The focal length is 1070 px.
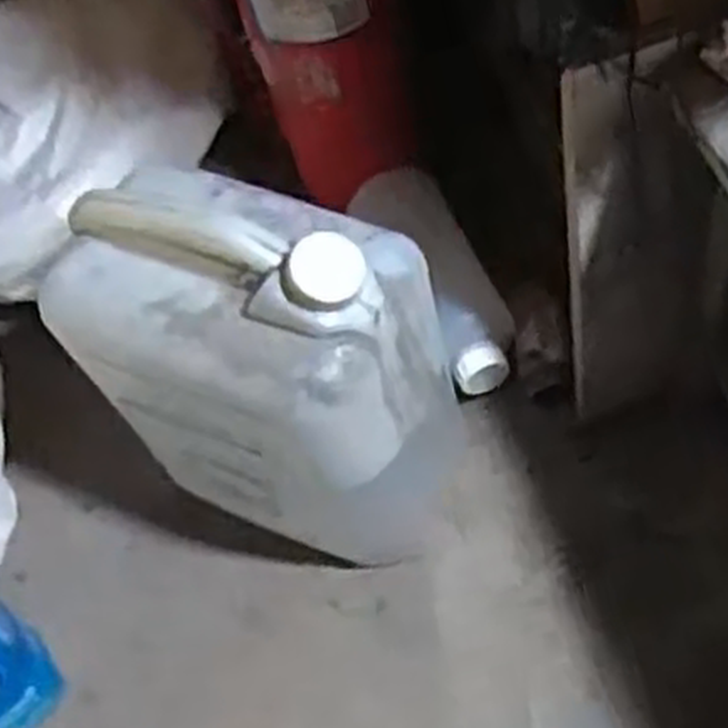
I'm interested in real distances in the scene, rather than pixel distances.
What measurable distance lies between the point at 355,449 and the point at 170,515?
0.308m

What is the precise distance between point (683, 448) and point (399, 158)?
357 millimetres

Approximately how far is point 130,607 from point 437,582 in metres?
0.253

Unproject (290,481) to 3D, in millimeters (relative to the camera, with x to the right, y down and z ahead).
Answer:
(-47, 79, 753)

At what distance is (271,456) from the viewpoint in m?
0.735

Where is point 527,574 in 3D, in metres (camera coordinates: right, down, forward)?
(0.129, 0.163, 0.831)

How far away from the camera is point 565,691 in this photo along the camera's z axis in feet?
2.606

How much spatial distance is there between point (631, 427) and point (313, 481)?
0.290m

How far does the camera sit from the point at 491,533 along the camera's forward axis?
0.847 meters

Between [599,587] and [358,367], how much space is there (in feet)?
1.111

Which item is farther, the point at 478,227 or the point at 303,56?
the point at 478,227

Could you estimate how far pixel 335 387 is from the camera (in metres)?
0.646

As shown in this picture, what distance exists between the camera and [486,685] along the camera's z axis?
2.687 ft

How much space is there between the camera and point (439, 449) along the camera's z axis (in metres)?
0.849

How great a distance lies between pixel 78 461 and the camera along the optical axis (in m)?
1.034

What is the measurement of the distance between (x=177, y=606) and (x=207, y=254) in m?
0.346

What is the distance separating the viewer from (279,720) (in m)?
0.864

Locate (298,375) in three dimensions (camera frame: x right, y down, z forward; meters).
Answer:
(-0.036, 0.006, 0.658)

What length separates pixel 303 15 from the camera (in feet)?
2.742
